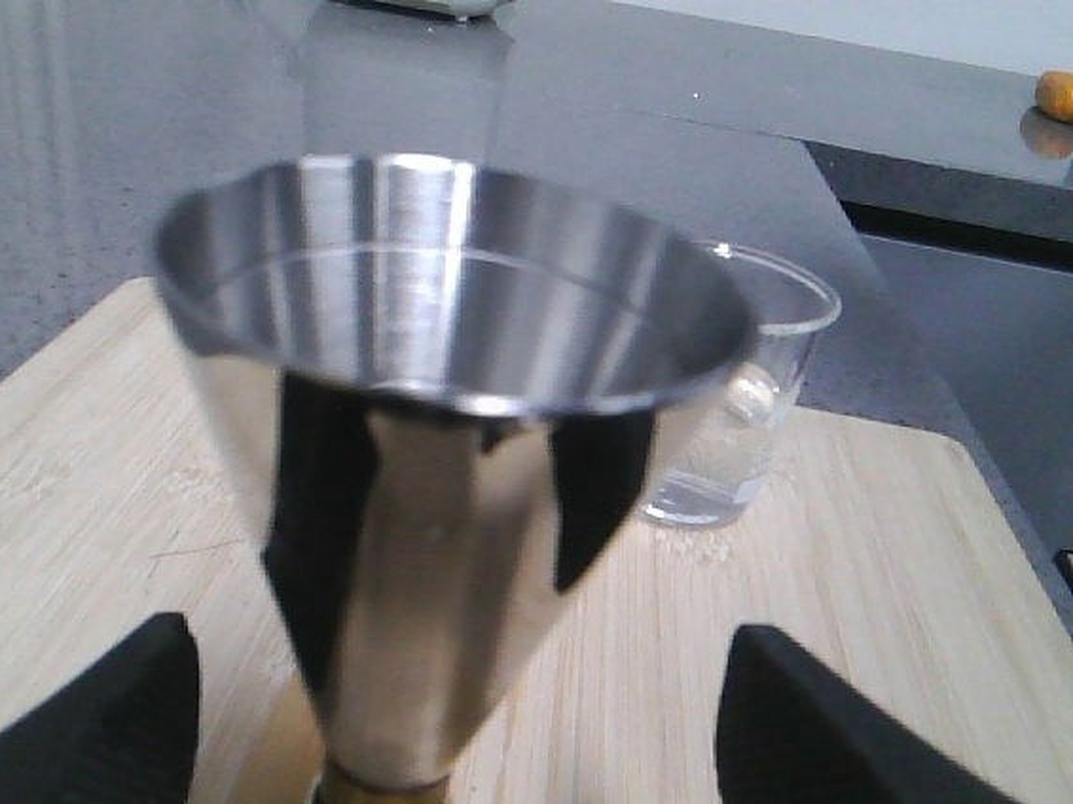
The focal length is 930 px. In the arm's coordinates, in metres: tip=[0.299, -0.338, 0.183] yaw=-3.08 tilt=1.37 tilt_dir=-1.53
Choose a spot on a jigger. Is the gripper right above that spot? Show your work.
Jigger: at (455, 359)
Going straight down, the gripper lands at: (464, 682)
Gap right in the picture ≈ -0.005 m
Gap up in the picture ≈ -0.002 m
Picture right, in the arm's axes = (cos(yaw), sin(yaw)) = (cos(-3.08), sin(-3.08)) = (-0.998, -0.062)
Picture up, in the arm's axes = (-sin(yaw), cos(yaw)) = (0.062, -0.998)
Move = gap right × picture right + gap up × picture up = -0.005 × (-0.998, -0.062) + (-0.002) × (0.062, -0.998) = (0.005, 0.002) m
Target = tip + move = (0.299, -0.338) + (0.005, 0.002) = (0.304, -0.336) m
Distance to move = √(0.005² + 0.002²) = 0.005 m
Lined up (within 0.02 m)? 0.005 < 0.02, so yes
